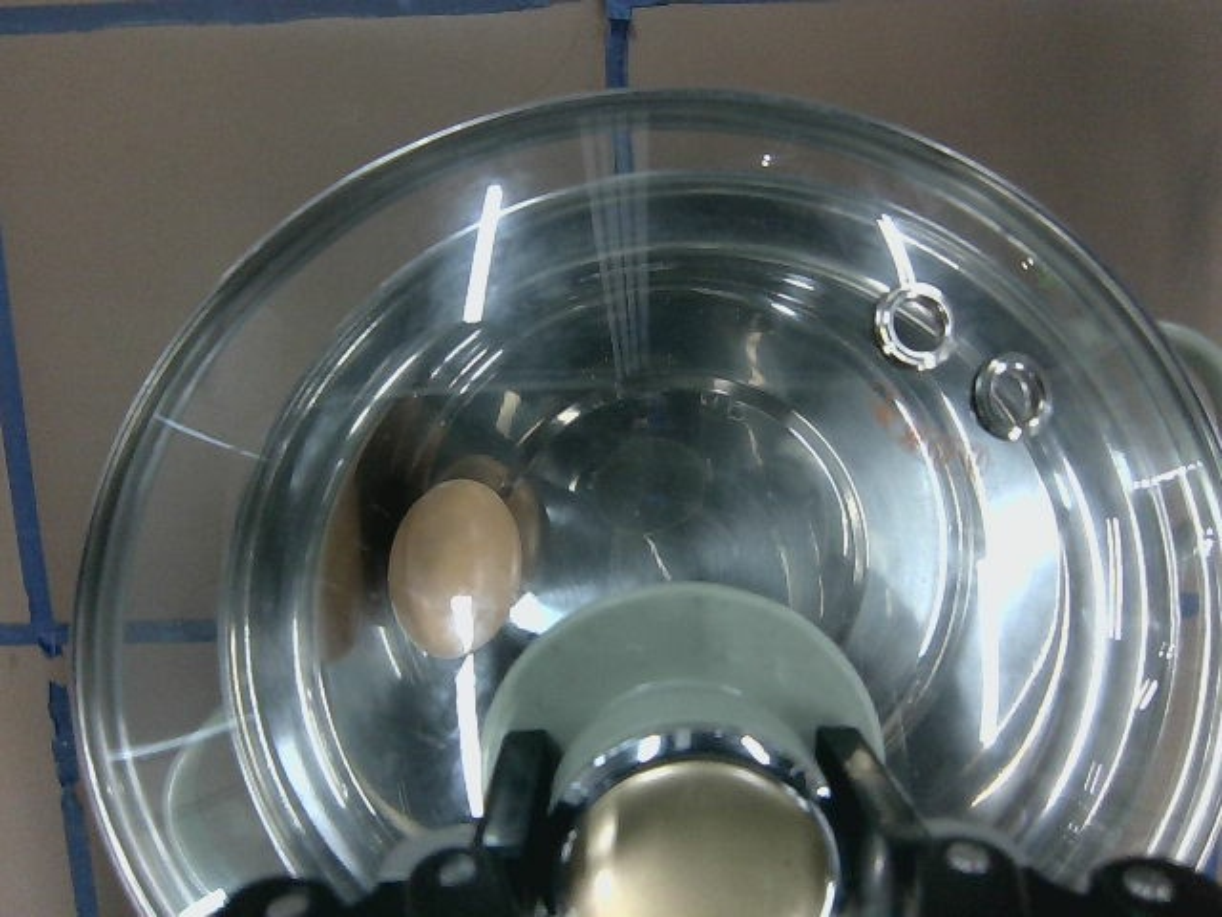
1. If motion from the lid's position to the egg seen at <455, 553>'s position continued one more equal step, would it end up to the left or right of the egg seen at <455, 553>?
Left
2. After swapping the lid with the egg seen at <455, 553>, is the lid on the right or left side of the egg seen at <455, 553>, as seen by the camera?
Left
